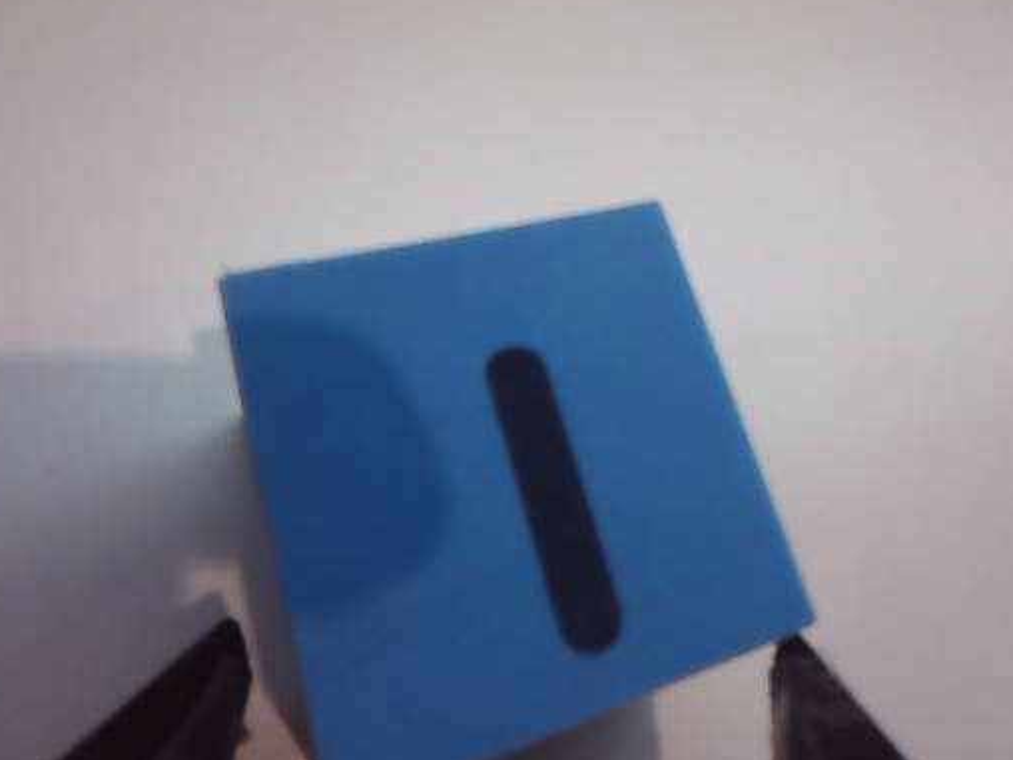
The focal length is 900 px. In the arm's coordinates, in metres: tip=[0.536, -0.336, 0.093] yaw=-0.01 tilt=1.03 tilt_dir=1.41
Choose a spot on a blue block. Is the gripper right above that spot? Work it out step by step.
Blue block: at (527, 533)
Going straight down, the gripper lands at: (506, 658)
Error right in the image: about -0.001 m
Error up in the image: about 0.010 m
Image right, in the arm's axes = (cos(yaw), sin(yaw)) = (cos(-0.01), sin(-0.01)) = (1.000, -0.010)
Image up, in the arm's axes = (-sin(yaw), cos(yaw)) = (0.010, 1.000)
Move = error right * image right + error up * image up = -0.001 * (1.000, -0.010) + 0.010 * (0.010, 1.000) = (-0.001, 0.010) m
Goal = tip + move = (0.536, -0.336) + (-0.001, 0.010) = (0.535, -0.326) m
Length of the move = sqrt((-0.001)^2 + 0.010^2) = 0.010 m
Lined up (within 0.02 m)? 0.010 < 0.02, so yes
